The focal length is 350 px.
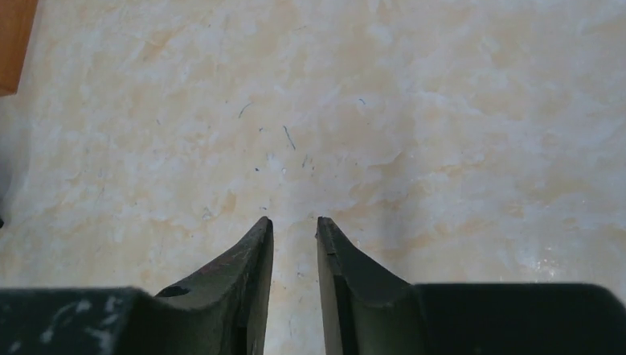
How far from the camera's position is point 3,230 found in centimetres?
41.7

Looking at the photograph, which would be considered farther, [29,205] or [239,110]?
[29,205]

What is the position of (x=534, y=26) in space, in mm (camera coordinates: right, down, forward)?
(150, -102, 235)

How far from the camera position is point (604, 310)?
34 millimetres

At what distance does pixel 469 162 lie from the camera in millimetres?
235

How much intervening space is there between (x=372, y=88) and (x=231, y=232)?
0.17m

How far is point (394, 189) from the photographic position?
0.25 meters

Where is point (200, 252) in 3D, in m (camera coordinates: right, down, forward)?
(-0.099, 0.065, 0.302)

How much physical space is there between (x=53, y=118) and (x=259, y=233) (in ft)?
1.43

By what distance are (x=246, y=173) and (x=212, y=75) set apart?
110 millimetres

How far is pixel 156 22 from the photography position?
14.98 inches

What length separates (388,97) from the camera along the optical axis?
0.26 meters

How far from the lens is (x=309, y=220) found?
270 millimetres

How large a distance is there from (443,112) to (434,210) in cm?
7.0

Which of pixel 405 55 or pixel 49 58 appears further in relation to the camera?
pixel 49 58

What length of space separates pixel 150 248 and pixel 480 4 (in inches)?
13.54

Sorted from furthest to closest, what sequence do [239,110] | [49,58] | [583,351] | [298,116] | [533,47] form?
[49,58] → [239,110] → [298,116] → [533,47] → [583,351]

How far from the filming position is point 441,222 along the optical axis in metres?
0.23

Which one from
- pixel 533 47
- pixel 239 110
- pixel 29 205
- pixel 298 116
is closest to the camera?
pixel 533 47

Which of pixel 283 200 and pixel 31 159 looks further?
pixel 31 159

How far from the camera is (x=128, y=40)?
15.49 inches

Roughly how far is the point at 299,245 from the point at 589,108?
0.21 meters

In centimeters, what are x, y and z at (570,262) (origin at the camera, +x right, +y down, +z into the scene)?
(15.1, 4.9, 20.5)
